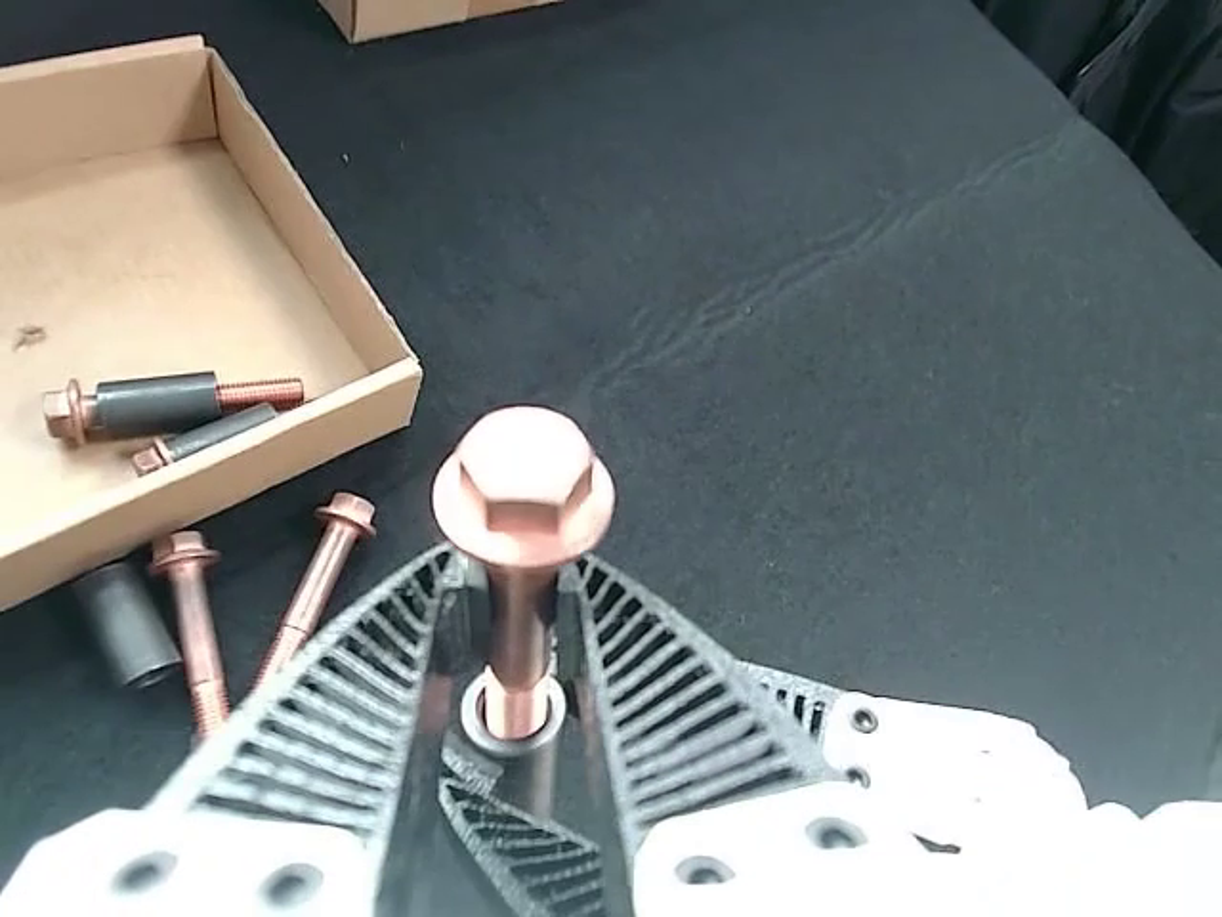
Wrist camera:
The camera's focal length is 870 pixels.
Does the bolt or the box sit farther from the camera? box
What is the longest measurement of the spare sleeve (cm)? 3.7
